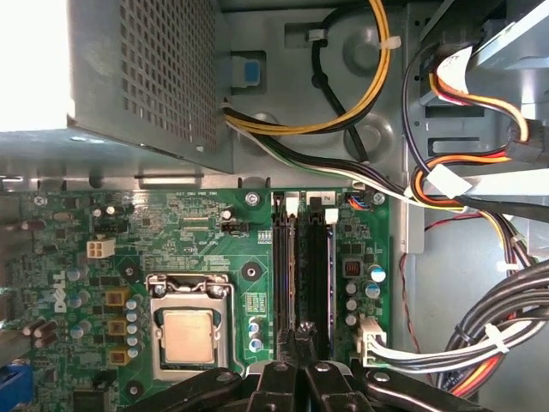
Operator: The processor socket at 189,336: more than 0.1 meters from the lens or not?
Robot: yes
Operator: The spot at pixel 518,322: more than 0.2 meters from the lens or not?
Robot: no
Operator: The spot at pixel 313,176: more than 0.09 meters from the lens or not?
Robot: yes
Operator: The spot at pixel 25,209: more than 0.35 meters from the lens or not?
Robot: no
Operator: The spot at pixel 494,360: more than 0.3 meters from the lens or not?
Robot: no
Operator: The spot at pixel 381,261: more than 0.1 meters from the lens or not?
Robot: yes
